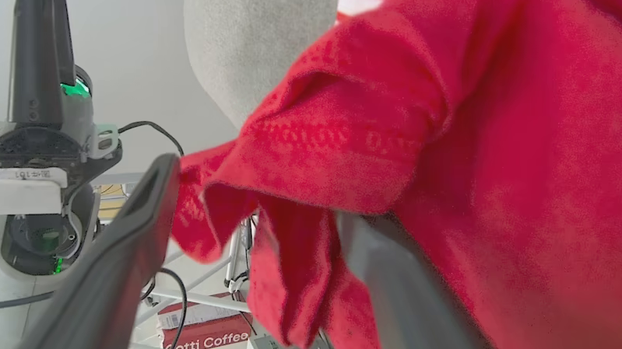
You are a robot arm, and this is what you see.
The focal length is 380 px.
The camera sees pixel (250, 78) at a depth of 0.265 meters.
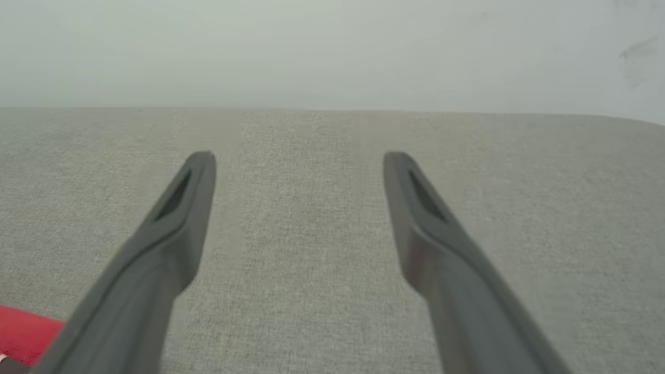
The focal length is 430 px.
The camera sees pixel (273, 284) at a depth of 0.290 meters.
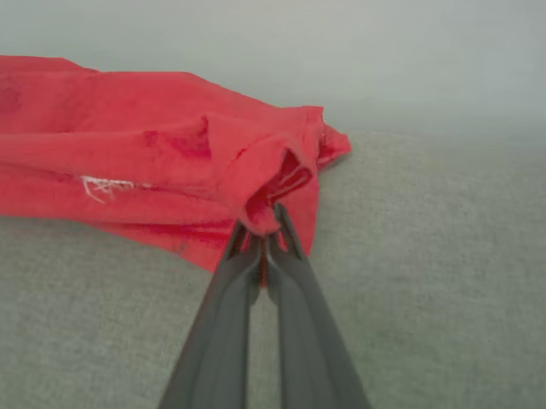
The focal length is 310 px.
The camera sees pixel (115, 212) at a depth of 0.150 meters.
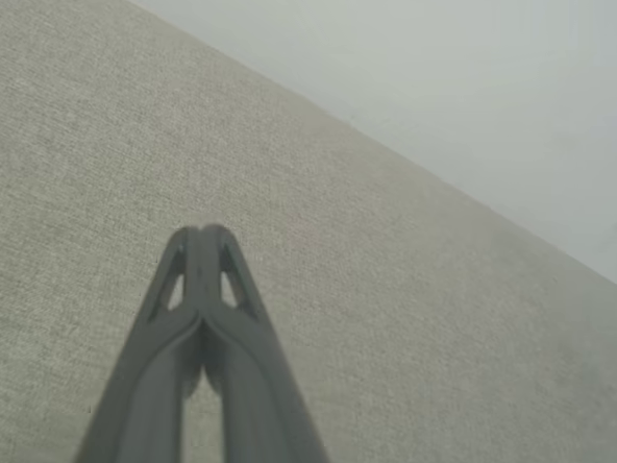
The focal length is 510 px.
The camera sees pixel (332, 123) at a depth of 0.454 meters.
